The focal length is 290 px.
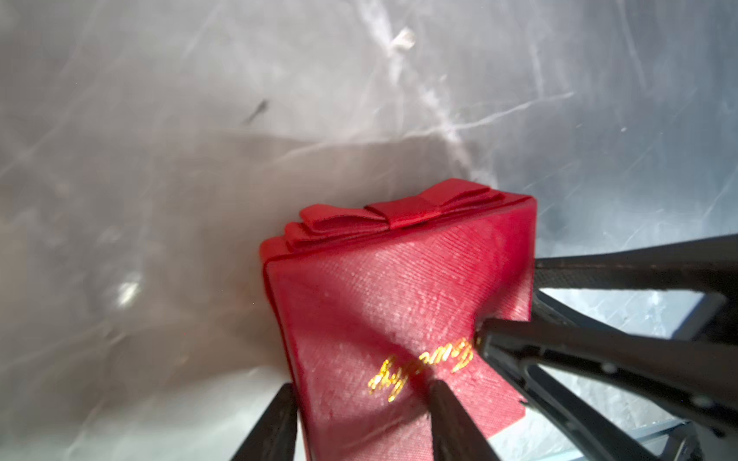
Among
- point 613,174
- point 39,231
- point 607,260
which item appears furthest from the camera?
point 613,174

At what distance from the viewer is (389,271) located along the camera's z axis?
78 mm

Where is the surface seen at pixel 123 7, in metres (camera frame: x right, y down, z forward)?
(-0.061, -0.052, 0.072)

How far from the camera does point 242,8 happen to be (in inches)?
3.21

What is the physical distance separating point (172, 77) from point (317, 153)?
43mm

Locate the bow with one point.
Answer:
(408,213)

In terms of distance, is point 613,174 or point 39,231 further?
point 613,174

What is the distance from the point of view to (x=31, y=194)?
7.3 centimetres

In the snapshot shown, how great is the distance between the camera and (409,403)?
0.302 feet

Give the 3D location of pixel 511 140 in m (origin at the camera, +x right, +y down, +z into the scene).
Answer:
(0.063, -0.037, 0.130)

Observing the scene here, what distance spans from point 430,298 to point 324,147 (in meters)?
0.057

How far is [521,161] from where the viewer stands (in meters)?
0.135

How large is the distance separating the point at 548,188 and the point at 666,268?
0.063m

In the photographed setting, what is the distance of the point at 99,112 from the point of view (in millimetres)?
75

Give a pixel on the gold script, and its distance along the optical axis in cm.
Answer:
(387,378), 8.6 cm

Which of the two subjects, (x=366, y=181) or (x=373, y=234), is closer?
(x=373, y=234)

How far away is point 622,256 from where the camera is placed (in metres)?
0.099

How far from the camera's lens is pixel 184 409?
0.330 ft

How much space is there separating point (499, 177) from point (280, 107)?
3.78 inches
